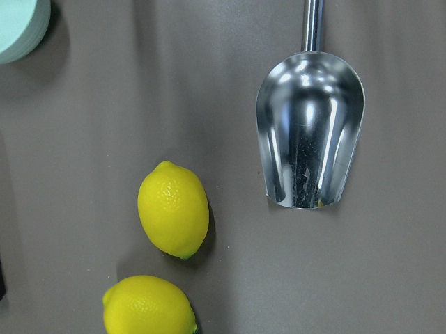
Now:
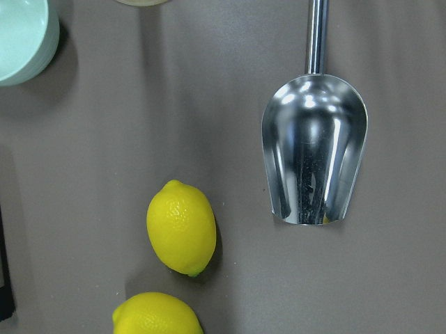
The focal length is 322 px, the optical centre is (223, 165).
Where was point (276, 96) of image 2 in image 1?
[271, 75]
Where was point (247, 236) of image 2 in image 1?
[240, 220]
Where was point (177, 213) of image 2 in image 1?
[168, 193]
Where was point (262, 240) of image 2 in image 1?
[256, 224]
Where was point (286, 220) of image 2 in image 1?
[280, 203]
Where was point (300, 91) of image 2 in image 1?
[296, 71]
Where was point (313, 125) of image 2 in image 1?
[309, 106]
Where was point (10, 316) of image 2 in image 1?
[1, 298]
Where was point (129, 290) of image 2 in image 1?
[120, 273]
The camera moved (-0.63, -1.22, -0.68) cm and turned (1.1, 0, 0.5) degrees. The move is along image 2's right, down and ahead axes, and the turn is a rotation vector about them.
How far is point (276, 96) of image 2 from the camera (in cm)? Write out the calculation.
In image 1: (271, 75)
Lens distortion: small
Without the rotation = (271, 75) rotated by (-1.1, 0, -0.5) degrees = (270, 81)
Parallax in y = 81 − 96 = -15 px
Pixels from centre = 81 − 165 = -84 px
Depth = (focal length × move down − pixels from centre × move ahead) / parallax = (322 × (-1.22) − (-84) × (-0.68)) / (-15) = (-392.84 − 57.12) / (-15) = -449.96 / (-15) = 30.0 cm
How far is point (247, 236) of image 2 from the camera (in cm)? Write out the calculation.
In image 1: (240, 220)
Lens distortion: small
Without the rotation = (240, 220) rotated by (-1.1, 0, -0.5) degrees = (241, 226)
Parallax in y = 226 − 236 = -10 px
Pixels from centre = 226 − 165 = 61 px
Depth = (focal length × move down − pixels from centre × move ahead) / parallax = (322 × (-1.22) − 61 × (-0.68)) / (-10) = (-392.84 − (-41.48)) / (-10) = -351.36 / (-10) = 35.1 cm
